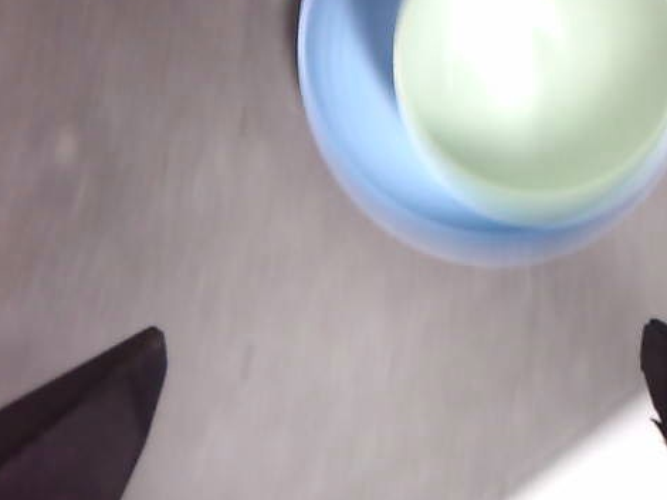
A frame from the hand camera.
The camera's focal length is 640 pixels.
What would it take, sideways and vertically, for the arm to point at the bowl at (541, 53)? Roughly is fine.

right by 7 cm; up by 2 cm

Is the gripper more to the left than the plate at (346, 58) is?

no

How far is the plate at (346, 58) beyond where the jaws currently end, along the gripper axis? Roughly is fine.

21 cm

Along the line the hand is pointing, how far ahead of the fingertips does the bowl at (541, 53) lie? Roughly is fine.

23 cm

